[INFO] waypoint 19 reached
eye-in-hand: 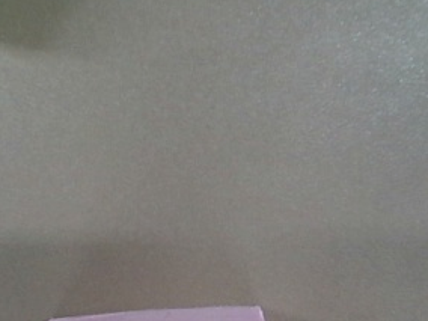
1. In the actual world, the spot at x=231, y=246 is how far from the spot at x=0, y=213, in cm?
It's about 6.9 centimetres.
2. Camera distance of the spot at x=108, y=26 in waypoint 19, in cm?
Approximately 17.2 centimetres.
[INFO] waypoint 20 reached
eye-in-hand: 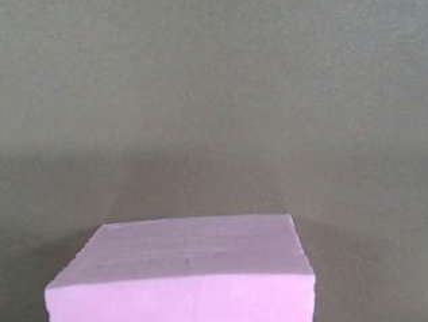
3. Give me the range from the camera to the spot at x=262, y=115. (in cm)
Close to 17.2 centimetres.
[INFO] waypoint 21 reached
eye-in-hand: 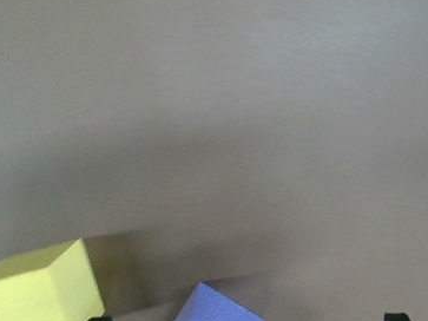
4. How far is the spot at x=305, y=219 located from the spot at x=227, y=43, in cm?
Approximately 14.8 centimetres.
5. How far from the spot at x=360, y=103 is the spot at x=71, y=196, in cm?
Just about 23.0 centimetres.
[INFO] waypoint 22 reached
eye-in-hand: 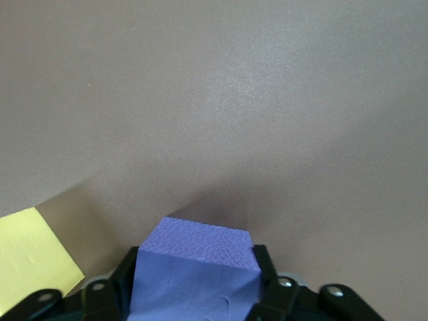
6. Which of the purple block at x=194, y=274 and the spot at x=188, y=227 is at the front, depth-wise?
The purple block at x=194, y=274 sits closer.
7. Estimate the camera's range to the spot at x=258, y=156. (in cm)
About 17.8 centimetres.
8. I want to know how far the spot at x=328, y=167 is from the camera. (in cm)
Close to 17.8 centimetres.
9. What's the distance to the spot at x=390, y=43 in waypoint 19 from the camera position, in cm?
Close to 17.5 centimetres.
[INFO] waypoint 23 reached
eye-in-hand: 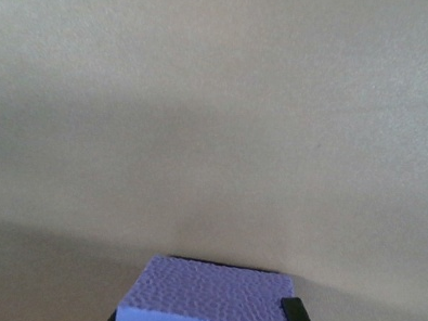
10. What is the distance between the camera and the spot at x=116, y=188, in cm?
Close to 19.1 centimetres.
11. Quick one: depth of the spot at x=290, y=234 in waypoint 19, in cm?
17.4 centimetres or so.
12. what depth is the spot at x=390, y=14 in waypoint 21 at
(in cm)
I'd say 32.6 centimetres.
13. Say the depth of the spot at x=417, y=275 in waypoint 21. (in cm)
Its depth is about 35.3 centimetres.
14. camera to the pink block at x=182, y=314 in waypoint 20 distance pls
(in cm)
About 12.0 centimetres from the camera.
